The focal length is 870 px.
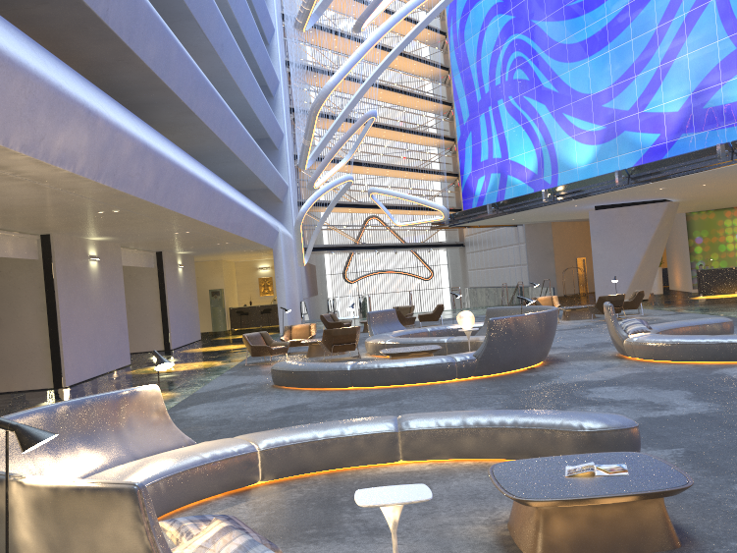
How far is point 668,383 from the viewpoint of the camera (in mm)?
12106

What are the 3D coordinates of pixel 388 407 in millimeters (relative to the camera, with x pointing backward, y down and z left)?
(-12088, 1816, -272)

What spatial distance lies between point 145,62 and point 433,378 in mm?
7557

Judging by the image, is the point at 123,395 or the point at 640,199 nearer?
the point at 123,395

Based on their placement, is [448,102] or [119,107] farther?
[448,102]

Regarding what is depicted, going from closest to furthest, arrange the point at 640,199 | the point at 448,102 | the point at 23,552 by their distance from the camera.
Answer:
the point at 23,552 → the point at 640,199 → the point at 448,102

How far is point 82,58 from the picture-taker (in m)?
17.4

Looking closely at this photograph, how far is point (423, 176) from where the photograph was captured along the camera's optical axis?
202 ft

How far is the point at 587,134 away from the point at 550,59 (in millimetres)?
4154

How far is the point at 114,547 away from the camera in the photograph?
3.75 metres

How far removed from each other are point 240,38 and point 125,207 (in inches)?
812

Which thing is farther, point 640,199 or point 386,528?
point 640,199

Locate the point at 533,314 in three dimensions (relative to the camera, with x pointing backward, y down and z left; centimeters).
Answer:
(-1490, 65, -281)

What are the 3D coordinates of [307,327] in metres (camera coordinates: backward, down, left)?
(-23.79, 1.40, 1.67)

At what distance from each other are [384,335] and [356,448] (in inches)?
520

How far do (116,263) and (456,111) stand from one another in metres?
25.2

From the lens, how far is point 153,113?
75.9ft

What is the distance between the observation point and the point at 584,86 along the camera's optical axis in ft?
110

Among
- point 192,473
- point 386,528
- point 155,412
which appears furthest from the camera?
point 155,412

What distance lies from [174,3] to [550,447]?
17811 millimetres

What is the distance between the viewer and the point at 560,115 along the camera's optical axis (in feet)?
116

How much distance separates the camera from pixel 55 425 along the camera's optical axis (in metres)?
6.93

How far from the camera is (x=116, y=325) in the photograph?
923 inches
